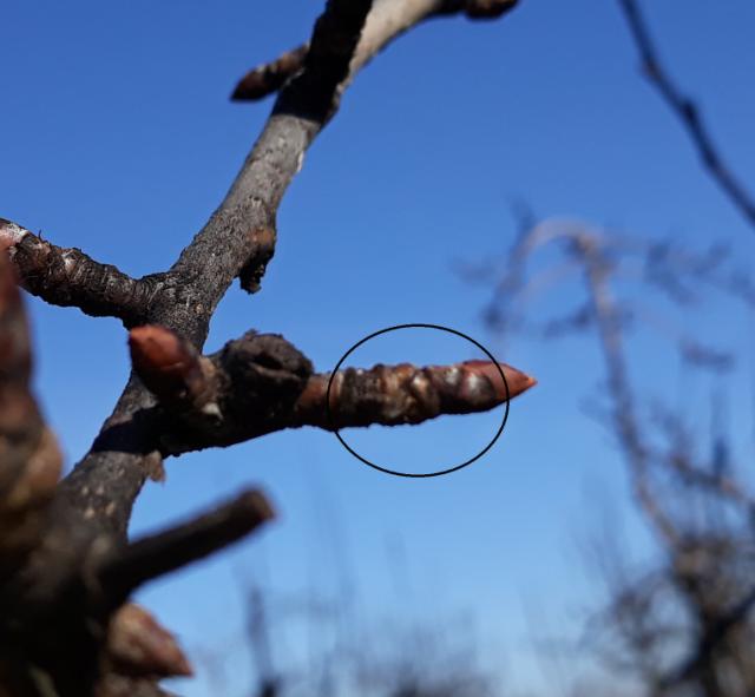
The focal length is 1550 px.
how long is the side branch seen at 300,394 actually, not in the image
In centimetres, please. Use a full sentence.

The longest visible dimension of the side branch seen at 300,394 is 4.8 cm.

What's the side branch seen at 300,394's width, in centimetres? Use a full sentence.

The true width of the side branch seen at 300,394 is 0.9 cm.

Please give distance of the side branch seen at 300,394 from the thin dark twig seen at 182,545. In centimetres, please. Use a full sentence.

The thin dark twig seen at 182,545 lies at a distance from the side branch seen at 300,394 of about 4.7 cm.

Depth of the thin dark twig seen at 182,545 from the viewer, in centimetres? Use a full sentence.

The thin dark twig seen at 182,545 sits 15.3 cm from the camera.

